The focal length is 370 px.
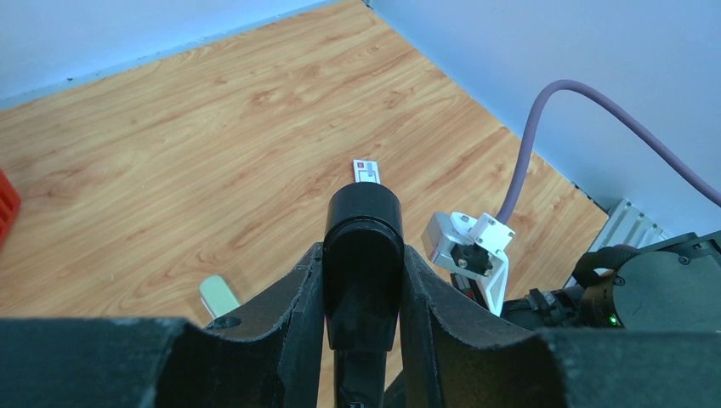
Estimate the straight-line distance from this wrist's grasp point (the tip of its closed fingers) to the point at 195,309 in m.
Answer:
0.357

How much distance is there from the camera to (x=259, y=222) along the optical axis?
50.1 cm

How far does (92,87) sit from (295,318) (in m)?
0.639

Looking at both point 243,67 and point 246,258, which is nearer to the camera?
point 246,258

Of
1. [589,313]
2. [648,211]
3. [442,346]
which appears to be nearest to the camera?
[442,346]

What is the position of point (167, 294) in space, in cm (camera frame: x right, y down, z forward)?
(-23.3, 10.2, 42.7)

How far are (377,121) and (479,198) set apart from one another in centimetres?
22.0

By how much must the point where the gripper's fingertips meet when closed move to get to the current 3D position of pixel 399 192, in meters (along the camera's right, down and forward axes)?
(0.052, -0.041, 0.436)

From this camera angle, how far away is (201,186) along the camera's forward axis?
1.658ft

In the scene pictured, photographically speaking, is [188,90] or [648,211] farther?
[648,211]

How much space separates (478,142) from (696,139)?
1.090ft

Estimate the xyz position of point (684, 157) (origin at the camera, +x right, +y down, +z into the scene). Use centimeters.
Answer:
(52.1, -8.2, 59.6)

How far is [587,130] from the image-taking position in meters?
0.683

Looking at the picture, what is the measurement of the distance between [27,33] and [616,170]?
37.18 inches

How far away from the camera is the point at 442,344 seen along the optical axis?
64 mm

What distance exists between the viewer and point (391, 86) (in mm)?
706

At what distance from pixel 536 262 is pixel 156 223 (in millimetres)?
556

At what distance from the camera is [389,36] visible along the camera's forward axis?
78.5cm

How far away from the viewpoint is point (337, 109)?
641 millimetres

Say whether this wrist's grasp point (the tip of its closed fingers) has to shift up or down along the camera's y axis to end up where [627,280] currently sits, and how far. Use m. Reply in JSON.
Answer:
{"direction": "down", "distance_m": 0.023}

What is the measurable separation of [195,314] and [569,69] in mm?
707

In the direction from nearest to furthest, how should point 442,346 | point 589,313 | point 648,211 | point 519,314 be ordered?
point 442,346 < point 589,313 < point 519,314 < point 648,211

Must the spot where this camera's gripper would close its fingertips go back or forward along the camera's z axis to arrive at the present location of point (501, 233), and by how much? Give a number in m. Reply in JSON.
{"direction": "forward", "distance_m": 0.069}

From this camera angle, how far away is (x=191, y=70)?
1.979 feet

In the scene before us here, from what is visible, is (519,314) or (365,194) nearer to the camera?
(365,194)

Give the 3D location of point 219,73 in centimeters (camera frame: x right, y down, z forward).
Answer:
(-24.8, -22.5, 61.5)

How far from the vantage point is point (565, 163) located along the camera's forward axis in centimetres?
74.8
